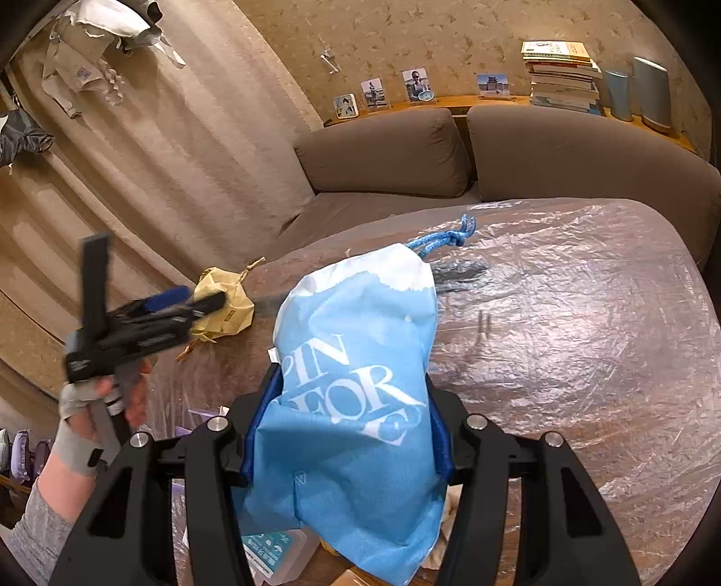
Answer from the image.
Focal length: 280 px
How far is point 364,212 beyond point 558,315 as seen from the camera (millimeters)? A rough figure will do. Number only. 1062
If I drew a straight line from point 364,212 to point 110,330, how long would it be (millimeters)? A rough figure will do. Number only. 1177
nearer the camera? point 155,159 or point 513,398 point 513,398
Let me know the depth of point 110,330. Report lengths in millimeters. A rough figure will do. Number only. 156
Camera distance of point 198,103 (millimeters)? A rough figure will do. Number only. 927
